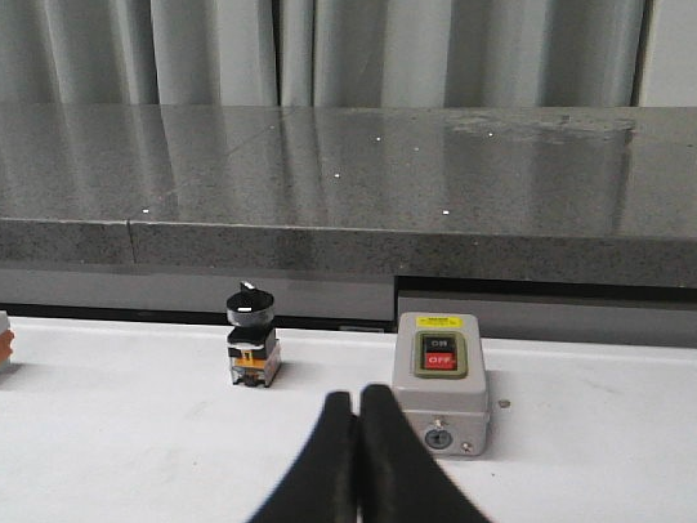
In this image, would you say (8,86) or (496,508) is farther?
(8,86)

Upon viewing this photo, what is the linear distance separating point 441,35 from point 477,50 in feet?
0.284

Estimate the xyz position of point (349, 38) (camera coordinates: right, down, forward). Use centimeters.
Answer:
(0.2, -38.0, 108.3)

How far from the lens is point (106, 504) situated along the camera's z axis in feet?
1.193

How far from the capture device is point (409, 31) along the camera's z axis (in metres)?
1.081

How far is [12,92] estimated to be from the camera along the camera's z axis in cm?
120.5

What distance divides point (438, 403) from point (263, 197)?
29.0 cm

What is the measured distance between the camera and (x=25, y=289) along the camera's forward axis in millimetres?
589

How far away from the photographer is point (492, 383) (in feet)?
1.536

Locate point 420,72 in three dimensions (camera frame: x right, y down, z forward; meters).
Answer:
(0.124, -0.325, 1.095)

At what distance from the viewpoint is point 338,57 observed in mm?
1087

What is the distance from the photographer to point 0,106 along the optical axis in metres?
1.071

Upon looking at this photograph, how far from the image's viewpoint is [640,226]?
50.1 centimetres

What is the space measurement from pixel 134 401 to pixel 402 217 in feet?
0.831

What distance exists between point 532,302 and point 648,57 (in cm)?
68.8

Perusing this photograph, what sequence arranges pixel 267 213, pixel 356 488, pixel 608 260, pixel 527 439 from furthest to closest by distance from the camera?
pixel 267 213
pixel 608 260
pixel 527 439
pixel 356 488

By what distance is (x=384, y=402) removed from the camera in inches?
4.13

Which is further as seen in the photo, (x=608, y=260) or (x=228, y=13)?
(x=228, y=13)

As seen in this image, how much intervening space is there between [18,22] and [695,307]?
119.4 cm

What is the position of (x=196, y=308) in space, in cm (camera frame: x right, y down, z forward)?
(-13.6, 4.2, 57.0)

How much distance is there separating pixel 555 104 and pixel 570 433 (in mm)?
802

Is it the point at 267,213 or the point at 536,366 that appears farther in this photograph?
the point at 267,213

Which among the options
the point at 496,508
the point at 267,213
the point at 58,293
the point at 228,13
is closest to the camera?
the point at 496,508
